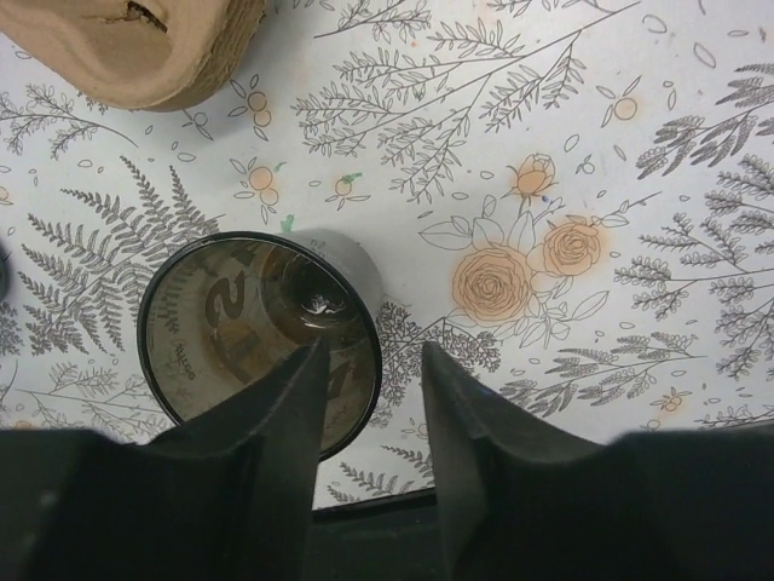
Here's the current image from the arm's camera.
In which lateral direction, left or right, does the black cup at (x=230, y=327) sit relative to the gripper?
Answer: left
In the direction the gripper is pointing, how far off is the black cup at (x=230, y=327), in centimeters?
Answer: 4.4
